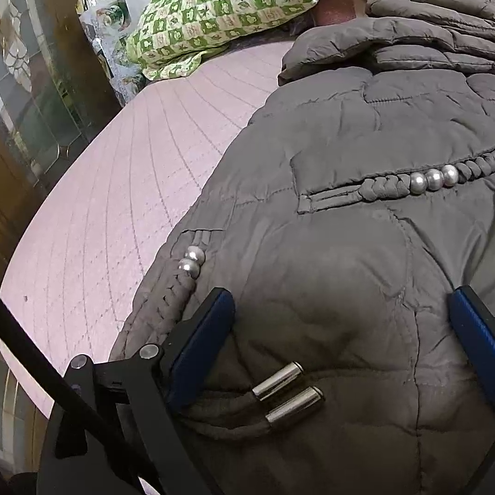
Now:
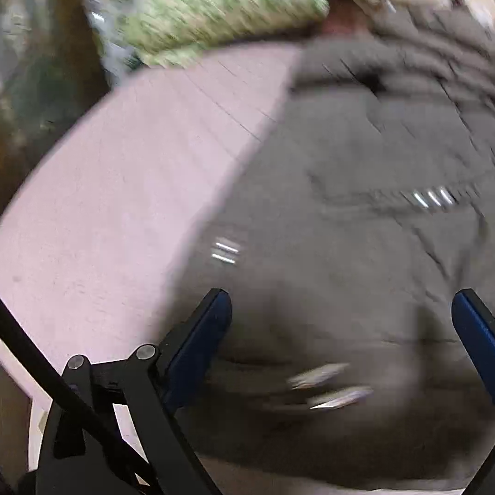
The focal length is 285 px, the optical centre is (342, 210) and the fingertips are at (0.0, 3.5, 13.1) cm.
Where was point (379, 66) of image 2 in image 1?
[370, 41]
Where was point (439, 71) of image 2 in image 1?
[437, 38]
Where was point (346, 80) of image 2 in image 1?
[340, 62]
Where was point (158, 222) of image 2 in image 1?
[147, 232]
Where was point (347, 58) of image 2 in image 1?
[336, 37]
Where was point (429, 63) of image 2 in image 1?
[424, 31]
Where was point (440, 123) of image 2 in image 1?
[444, 92]
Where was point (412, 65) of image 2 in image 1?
[406, 34]
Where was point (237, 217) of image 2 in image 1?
[208, 220]
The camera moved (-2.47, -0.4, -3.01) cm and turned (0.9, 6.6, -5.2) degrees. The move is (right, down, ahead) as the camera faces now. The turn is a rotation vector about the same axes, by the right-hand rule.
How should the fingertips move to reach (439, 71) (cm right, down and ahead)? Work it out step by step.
Match in image 1: (437, 38)
Lens distortion: too large to triangulate
Depth by eye ≈ 28.0 cm
Right of the camera ≈ 10.9 cm
Down from the camera ≈ -15.7 cm
From the fingertips = (right, down, depth) − fingertips = (10.9, -15.7, 28.0) − (0.0, 3.5, 13.1) = (10.9, -19.2, 14.9) cm
Would closing now pinch that exact spot? no
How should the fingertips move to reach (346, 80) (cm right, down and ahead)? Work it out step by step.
Match in image 1: (340, 62)
Lens distortion: large, but it mostly cancels out here
Corrected for the turn = (340, 62) rotated by (-0.9, -6.6, 5.2) degrees = (320, 66)
Shift in x = 320 − 346 = -26 px
Pixels from centre = 320 − 342 = -22 px
Depth = (focal length × move right − pixels from centre × move ahead) ÷ shift = (285 × (-2.47) − (-22) × (-3.01)) ÷ (-26) = (-703.95 − 66.22) ÷ (-26) = -770.17 ÷ (-26) = 29.6 cm
Right of the camera ≈ 0.4 cm
Down from the camera ≈ -14.6 cm
From the fingertips = (right, down, depth) − fingertips = (0.4, -14.6, 29.6) − (0.0, 3.5, 13.1) = (0.4, -18.1, 16.5) cm
Would closing now pinch that exact spot? no
